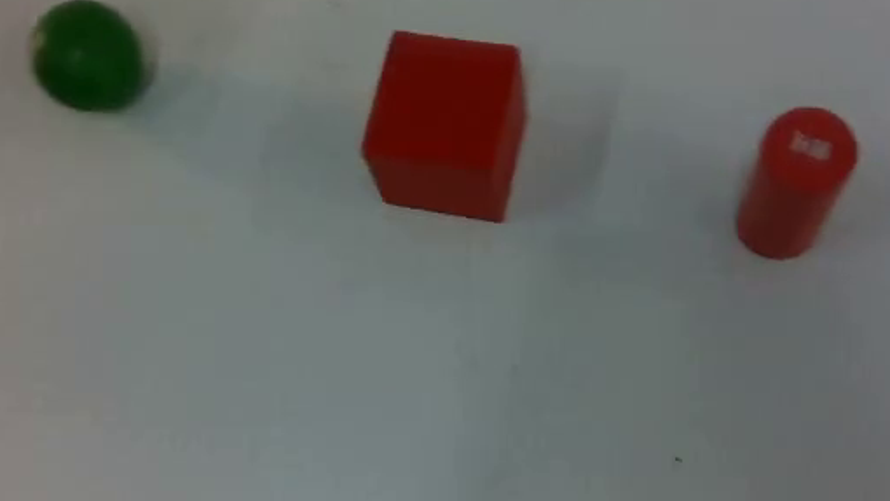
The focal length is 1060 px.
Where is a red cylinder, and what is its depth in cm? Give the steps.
Location: (798, 182)
Endpoints: (754, 163), (835, 203)
Size in pixels = sqrt((835 - 754)**2 + (203 - 163)**2) = 90 px
True size ~ 2.9 cm
Depth = focal length * true size / size in pixels = 1060 * 2.9 / 90 = 34.2 cm
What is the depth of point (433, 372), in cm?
39.9
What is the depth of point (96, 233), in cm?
44.0
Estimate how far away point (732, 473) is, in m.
0.37
